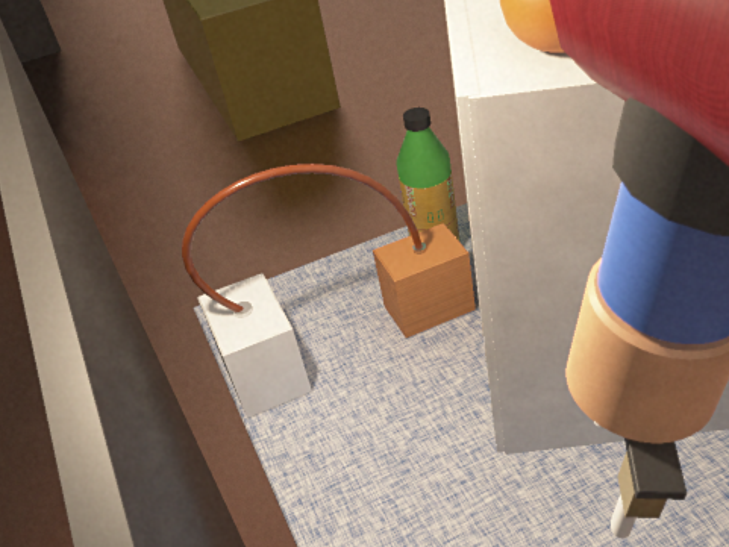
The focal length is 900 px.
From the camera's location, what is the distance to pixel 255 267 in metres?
2.547

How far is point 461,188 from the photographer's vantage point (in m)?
2.678

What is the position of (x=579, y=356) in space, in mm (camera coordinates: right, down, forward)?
(99, 38, 404)

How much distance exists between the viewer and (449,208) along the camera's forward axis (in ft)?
3.452

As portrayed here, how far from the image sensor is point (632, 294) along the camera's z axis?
1.172 feet

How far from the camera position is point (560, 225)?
679 millimetres

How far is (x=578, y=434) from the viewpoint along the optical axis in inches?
32.94

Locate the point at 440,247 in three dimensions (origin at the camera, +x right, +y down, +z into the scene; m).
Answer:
(0.083, -0.028, 0.978)

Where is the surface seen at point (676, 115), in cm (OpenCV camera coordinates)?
(10.2, -5.2, 28.7)

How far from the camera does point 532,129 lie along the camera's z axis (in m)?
0.627

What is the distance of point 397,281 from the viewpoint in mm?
951

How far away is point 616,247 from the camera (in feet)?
1.181
